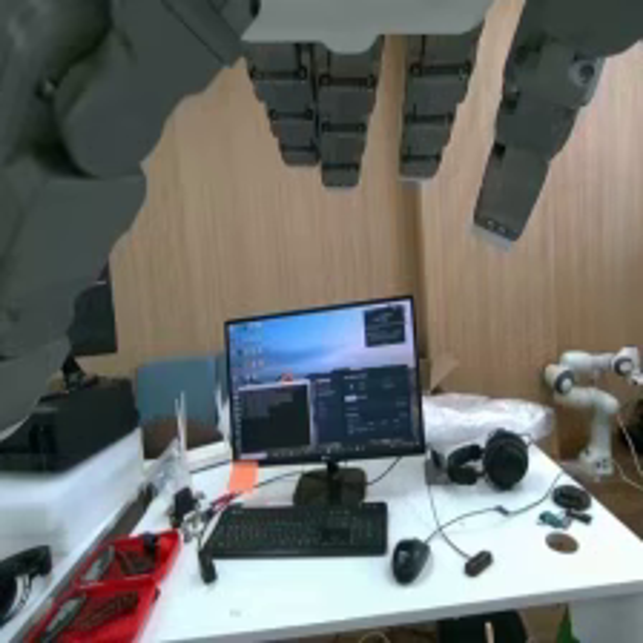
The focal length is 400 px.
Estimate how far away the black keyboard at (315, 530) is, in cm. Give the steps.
Actual span ≈ 43.1 cm
Opposite edges: (213, 532), (385, 529)
Span in pixels = √((385 − 213)² + (532 − 529)²) = 172 px
Depth = focal length × actual span ÷ span in pixels = 400 × 43.1 ÷ 172 = 100.2 cm
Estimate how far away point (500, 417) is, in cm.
114.0
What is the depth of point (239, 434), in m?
1.132
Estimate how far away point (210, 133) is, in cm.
275.9
